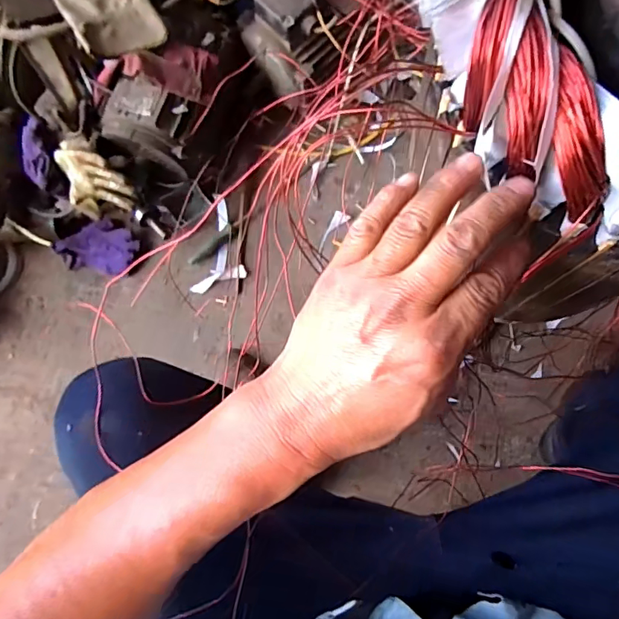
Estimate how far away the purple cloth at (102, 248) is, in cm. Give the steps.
Endpoints: (56, 240), (139, 257)
Actual span ≈ 15.2 cm
Span in the image = sqrt((139 - 56)^2 + (257 - 240)^2) = 85 px
Focal length ≈ 480 px
Depth = focal length * actual span / span in the image = 480 * 15.2 / 85 = 85.8 cm
